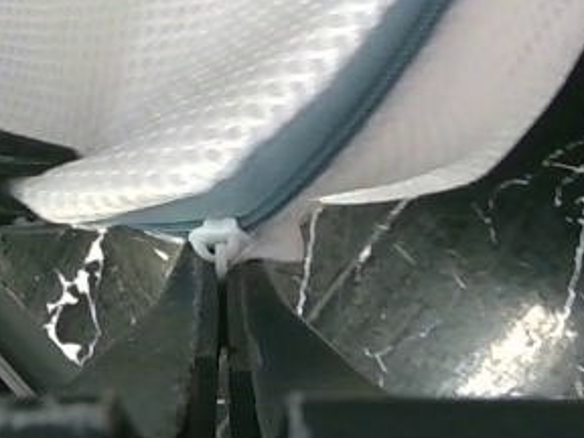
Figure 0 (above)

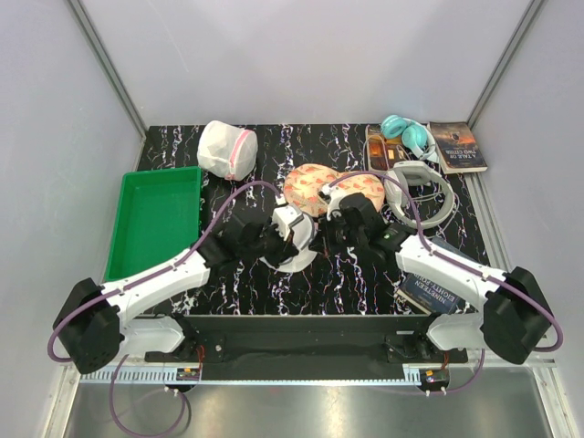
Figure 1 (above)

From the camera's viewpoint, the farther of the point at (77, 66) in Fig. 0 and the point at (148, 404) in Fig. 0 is the point at (77, 66) in Fig. 0.
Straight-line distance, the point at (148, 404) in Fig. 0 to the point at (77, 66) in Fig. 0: 12 cm.
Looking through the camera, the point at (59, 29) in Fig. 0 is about 18 cm away.
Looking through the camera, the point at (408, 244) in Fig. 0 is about 27 cm away.
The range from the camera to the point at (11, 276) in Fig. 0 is 33 cm.
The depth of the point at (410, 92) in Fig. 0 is 14 cm.
